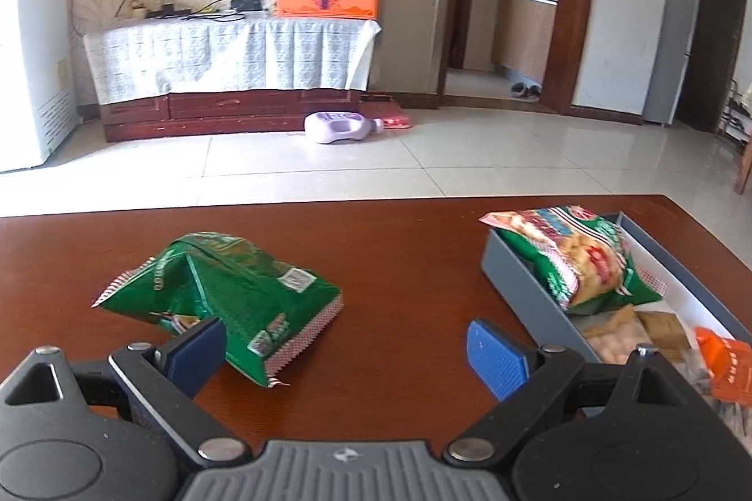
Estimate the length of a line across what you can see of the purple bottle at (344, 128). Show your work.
Actual size ≈ 34.0 cm
Edge pixels: (304, 128), (380, 128)
Size in the image = 380 − 304 = 76 px
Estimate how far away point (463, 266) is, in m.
0.36
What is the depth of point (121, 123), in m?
1.67
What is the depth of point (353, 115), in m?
1.81
